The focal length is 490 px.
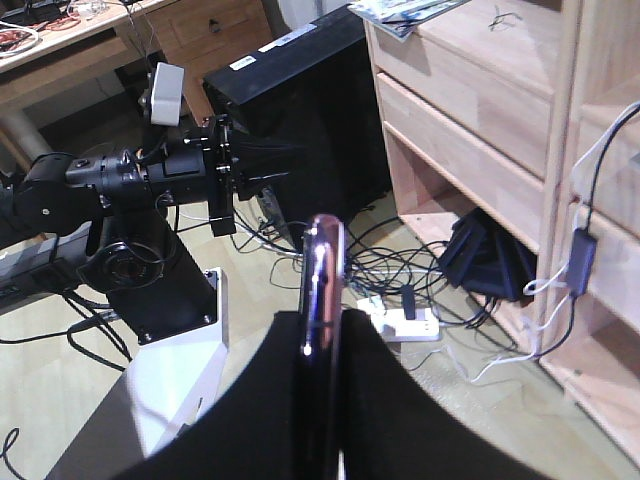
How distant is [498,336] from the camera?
1285mm

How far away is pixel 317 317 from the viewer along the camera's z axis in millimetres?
99

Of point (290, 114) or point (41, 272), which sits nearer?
point (41, 272)

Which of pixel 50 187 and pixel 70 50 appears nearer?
pixel 50 187

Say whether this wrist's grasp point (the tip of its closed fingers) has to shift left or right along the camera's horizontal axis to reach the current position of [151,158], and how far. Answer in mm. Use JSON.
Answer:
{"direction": "left", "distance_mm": 146}

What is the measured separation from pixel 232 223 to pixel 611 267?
59.5 centimetres

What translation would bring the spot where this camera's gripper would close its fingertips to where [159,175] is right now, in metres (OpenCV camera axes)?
(-0.140, -0.072, 0.307)

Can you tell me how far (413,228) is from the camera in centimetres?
147.6

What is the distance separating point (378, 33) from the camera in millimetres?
1093

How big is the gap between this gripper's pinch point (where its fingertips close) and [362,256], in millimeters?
1472

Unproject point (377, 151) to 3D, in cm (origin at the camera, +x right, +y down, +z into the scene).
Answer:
(18.3, -23.7, 162.4)

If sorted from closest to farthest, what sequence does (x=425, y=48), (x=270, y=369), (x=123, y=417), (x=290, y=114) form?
(x=270, y=369)
(x=123, y=417)
(x=425, y=48)
(x=290, y=114)

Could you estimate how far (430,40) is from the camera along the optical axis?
3.007 ft

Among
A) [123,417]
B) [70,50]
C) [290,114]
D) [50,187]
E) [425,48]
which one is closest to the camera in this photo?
[50,187]

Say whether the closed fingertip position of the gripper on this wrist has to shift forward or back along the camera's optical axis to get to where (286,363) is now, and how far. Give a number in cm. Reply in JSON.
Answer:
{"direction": "back", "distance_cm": 3.1}

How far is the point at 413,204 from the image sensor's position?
1.522 metres

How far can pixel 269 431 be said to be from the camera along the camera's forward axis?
2.69 inches

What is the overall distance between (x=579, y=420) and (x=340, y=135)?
956mm

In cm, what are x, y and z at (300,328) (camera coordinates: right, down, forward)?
(-0.4, 2.2, 10.1)

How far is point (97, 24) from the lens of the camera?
1583 mm

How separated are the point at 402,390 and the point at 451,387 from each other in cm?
123.3

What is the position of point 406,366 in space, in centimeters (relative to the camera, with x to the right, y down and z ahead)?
(21.9, 37.1, 128.5)

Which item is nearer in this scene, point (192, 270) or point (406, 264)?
point (192, 270)

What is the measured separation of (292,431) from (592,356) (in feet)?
3.899

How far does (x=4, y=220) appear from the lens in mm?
422

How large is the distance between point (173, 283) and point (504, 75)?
591 millimetres

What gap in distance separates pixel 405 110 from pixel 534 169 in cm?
40.9
